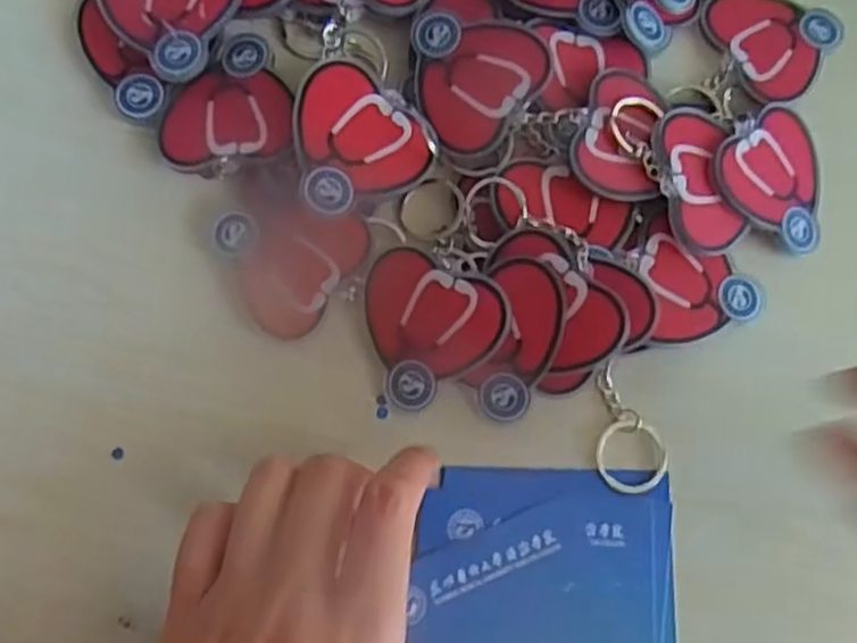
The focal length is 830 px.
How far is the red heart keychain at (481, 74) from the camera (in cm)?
29.8
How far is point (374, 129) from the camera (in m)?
0.287
